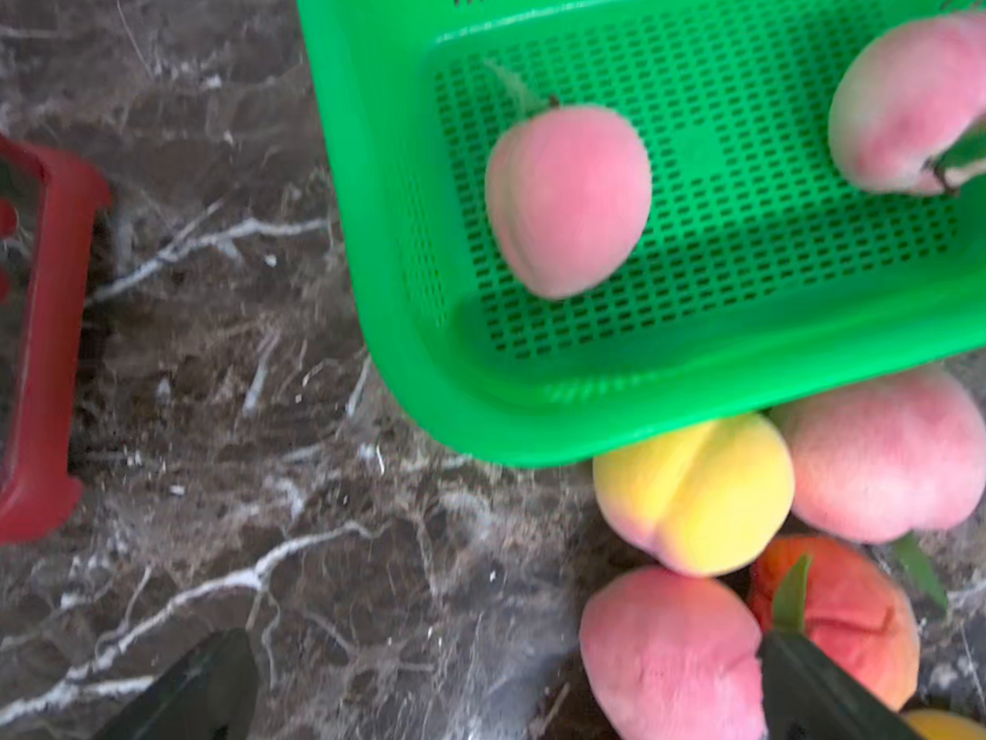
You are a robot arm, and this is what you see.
Which side, right or left, should the arm veer to deliberately nudge the green basket at 694,10? Answer: Right.
If this photo were printed on thin paper and viewed from the back against a light, which side would the pink leafed peach at 950,75 be on, left or right? Answer: Left.
